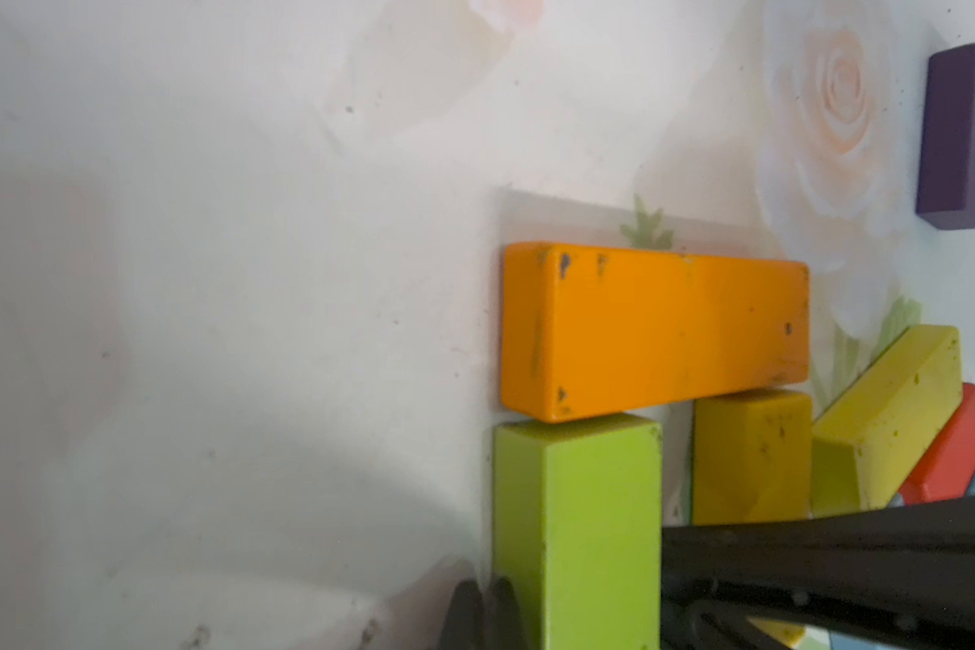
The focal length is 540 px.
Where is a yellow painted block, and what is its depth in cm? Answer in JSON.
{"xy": [748, 457], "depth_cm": 12.2}
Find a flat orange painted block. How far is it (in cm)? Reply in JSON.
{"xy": [653, 331], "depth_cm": 10.3}
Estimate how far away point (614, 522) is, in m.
0.096
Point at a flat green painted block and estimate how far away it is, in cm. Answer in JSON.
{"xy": [577, 593], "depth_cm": 9.2}
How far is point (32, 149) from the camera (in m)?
0.062
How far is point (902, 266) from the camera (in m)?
0.204
